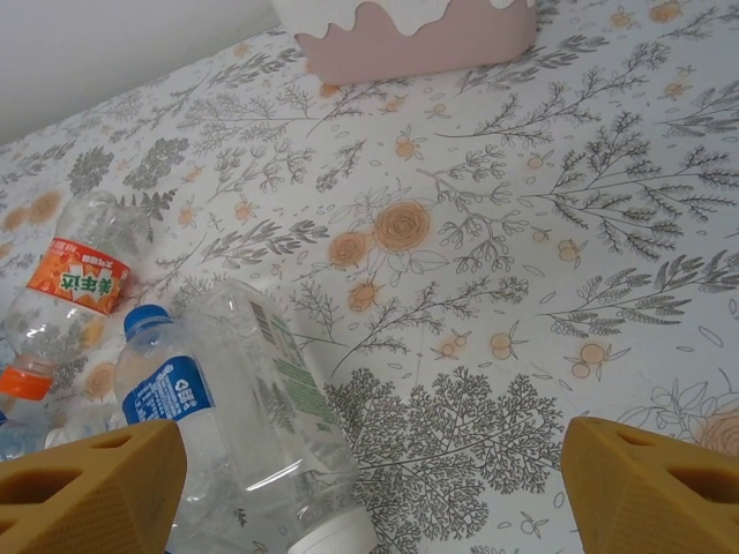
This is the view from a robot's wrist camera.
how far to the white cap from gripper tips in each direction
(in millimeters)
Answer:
Left 11 millimeters / down 121 millimeters / forward 62 millimeters
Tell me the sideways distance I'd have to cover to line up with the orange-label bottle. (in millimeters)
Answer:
Left 213 millimeters
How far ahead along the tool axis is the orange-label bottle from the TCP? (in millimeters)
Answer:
225 millimeters
